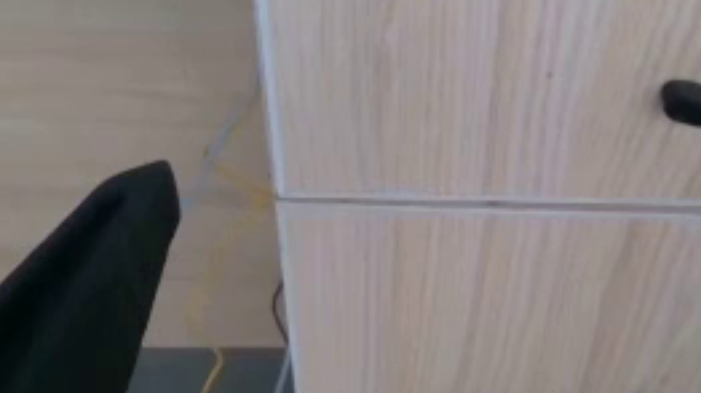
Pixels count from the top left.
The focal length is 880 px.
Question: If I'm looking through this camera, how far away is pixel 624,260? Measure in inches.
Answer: 17.0 inches

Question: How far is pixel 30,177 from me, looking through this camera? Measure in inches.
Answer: 41.7 inches

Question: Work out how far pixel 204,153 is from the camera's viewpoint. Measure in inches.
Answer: 39.9 inches

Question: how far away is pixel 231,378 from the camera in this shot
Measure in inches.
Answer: 47.9 inches

